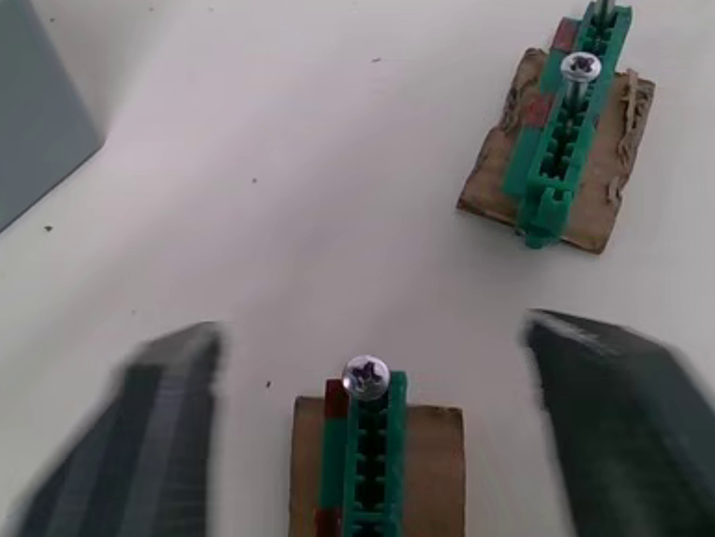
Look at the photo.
(1) Say the depth of the spot at pixel (x=676, y=478). Answer in a sentence.
Solution: Its depth is about 6.7 cm.
(2) Say the depth of the spot at pixel (x=559, y=389). Answer in a sentence.
Solution: Its depth is about 9.0 cm.
(3) Say the depth of the spot at pixel (x=307, y=214). Answer in a sentence.
Solution: Its depth is about 14.3 cm.
(4) Say the depth of the spot at pixel (x=649, y=454). Answer in a sentence.
Solution: Its depth is about 7.1 cm.
(5) Say the depth of the spot at pixel (x=370, y=142). Answer in a sentence.
Solution: Its depth is about 15.0 cm.
(6) Say the depth of the spot at pixel (x=142, y=422). Answer in a sentence.
Solution: Its depth is about 7.0 cm.
(7) What's the distance from my viewpoint to the spot at pixel (x=12, y=372)? Tell me briefly.
Solution: About 13.1 cm.
